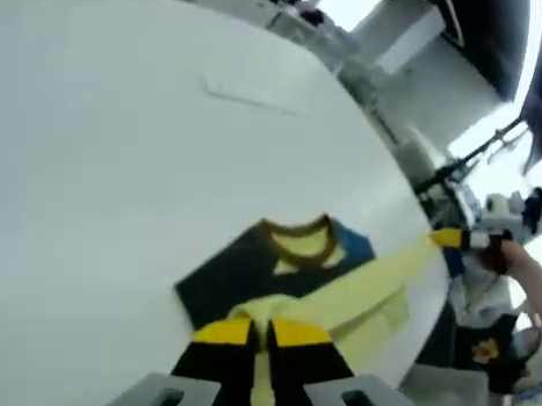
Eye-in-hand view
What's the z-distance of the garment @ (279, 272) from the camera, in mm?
265 mm.
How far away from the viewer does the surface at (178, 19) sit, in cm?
49.4 cm.
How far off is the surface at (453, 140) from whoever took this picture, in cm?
370.8 cm.
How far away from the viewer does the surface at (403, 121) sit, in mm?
4414 mm.
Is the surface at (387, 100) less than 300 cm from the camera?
No.
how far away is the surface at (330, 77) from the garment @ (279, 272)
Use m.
0.956 m.
